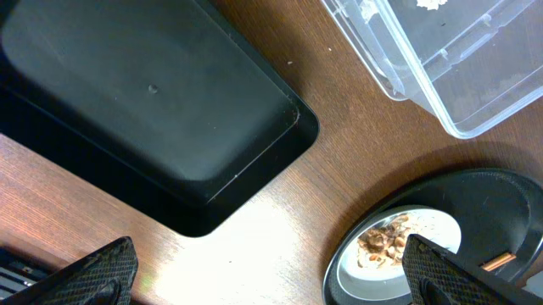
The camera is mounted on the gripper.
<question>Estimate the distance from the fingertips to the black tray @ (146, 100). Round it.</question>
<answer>I'd put it at 21 cm.</answer>
